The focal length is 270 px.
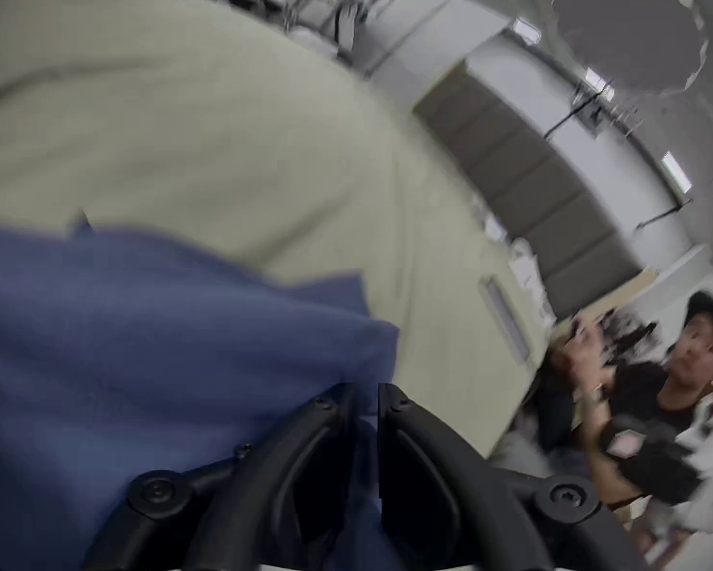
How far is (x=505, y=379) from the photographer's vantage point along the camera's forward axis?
282mm

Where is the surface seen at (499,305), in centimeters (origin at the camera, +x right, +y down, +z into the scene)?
(22.9, 3.5, 39.8)

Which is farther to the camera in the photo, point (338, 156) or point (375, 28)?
point (375, 28)

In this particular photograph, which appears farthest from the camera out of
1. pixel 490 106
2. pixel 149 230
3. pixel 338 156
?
pixel 490 106

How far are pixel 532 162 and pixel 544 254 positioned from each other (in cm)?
31.6

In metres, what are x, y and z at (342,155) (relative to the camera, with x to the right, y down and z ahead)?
(-0.018, -0.152, 0.294)

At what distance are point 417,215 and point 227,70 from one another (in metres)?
0.309

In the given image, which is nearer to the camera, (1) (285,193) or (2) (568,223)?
(1) (285,193)

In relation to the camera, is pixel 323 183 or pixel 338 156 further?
pixel 338 156

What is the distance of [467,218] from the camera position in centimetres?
55.4

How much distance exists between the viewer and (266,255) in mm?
152

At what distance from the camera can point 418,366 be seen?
0.190m

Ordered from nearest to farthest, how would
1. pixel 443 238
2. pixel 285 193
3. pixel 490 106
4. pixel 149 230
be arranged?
pixel 149 230, pixel 285 193, pixel 443 238, pixel 490 106

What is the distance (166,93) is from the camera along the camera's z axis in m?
0.151

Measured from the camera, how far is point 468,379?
0.228 metres

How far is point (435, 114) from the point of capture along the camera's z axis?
3.227 feet

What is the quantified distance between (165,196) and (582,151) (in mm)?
6789

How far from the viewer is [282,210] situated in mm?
181

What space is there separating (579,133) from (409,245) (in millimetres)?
6794

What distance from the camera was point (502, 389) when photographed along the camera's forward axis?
0.267 meters

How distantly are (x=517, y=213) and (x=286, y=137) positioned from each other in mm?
825

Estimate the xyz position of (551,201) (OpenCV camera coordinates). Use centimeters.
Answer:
(62.7, -26.3, 69.9)

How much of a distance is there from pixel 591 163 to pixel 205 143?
21.884 feet
